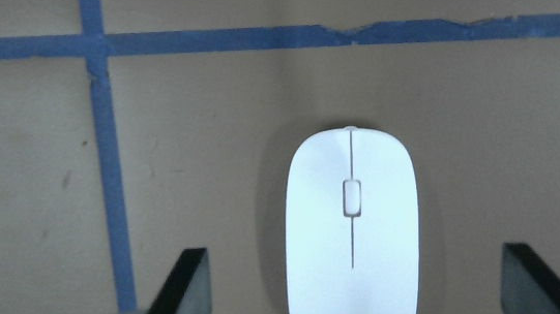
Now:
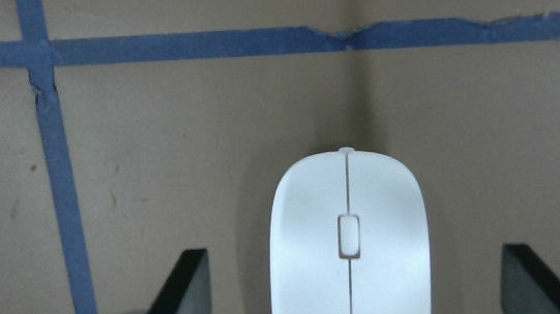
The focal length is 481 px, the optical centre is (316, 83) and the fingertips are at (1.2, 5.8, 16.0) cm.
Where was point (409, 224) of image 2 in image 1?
[402, 189]
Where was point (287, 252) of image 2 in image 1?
[299, 212]
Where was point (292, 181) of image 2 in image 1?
[304, 153]
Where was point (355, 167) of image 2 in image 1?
[358, 141]
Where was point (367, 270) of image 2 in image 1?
[367, 226]
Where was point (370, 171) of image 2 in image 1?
[370, 145]
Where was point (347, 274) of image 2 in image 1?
[350, 229]
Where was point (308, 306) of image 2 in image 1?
[317, 256]
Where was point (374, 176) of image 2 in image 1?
[373, 148]
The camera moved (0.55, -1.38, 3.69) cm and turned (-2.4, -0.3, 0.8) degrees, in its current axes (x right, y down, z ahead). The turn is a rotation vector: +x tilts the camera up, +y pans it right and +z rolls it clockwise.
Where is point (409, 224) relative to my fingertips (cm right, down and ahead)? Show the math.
Same point in image 1: (402, 189)
Lens distortion: small
Corrected for the turn = (402, 189) rotated by (2.4, 0.3, -0.8) degrees = (405, 167)
Shift in y = 167 − 224 = -57 px
Pixels from centre = 167 − 83 = 84 px
Depth = (focal length × move down − pixels from centre × move ahead) ÷ shift = (481 × (-1.38) − 84 × 3.69) ÷ (-57) = (-663.78 − 309.96) ÷ (-57) = -973.74 ÷ (-57) = 17.1 cm
Right of the camera = (x − centre x) × depth ÷ focal length = (409 − 316) × 17.1 ÷ 481 = 3.3 cm
Down from the camera = (y − centre y) × depth ÷ focal length = (224 − 83) × 17.1 ÷ 481 = 5.0 cm
From the fingertips = (right, down, depth) − fingertips = (3.3, 5.0, 17.1) − (1.2, 5.8, 16.0) = (2.1, -0.8, 1.1) cm
Between the fingers? maybe
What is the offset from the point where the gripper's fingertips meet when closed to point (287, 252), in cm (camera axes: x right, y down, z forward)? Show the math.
Same point in image 1: (299, 212)
Lens distortion: small
Corrected for the turn = (299, 212) rotated by (2.4, 0.3, -0.8) degrees = (303, 191)
Shift in y = 191 − 252 = -61 px
Pixels from centre = 191 − 83 = 108 px
Depth = (focal length × move down − pixels from centre × move ahead) ÷ shift = (481 × (-1.38) − 108 × 3.69) ÷ (-61) = (-663.78 − 398.52) ÷ (-61) = -1062.3 ÷ (-61) = 17.4 cm
Right of the camera = (x − centre x) × depth ÷ focal length = (287 − 316) × 17.4 ÷ 481 = -1.0 cm
Down from the camera = (y − centre y) × depth ÷ focal length = (252 − 83) × 17.4 ÷ 481 = 6.1 cm
From the fingertips = (right, down, depth) − fingertips = (-1.0, 6.1, 17.4) − (1.2, 5.8, 16.0) = (-2.2, 0.3, 1.4) cm
Between the fingers? maybe
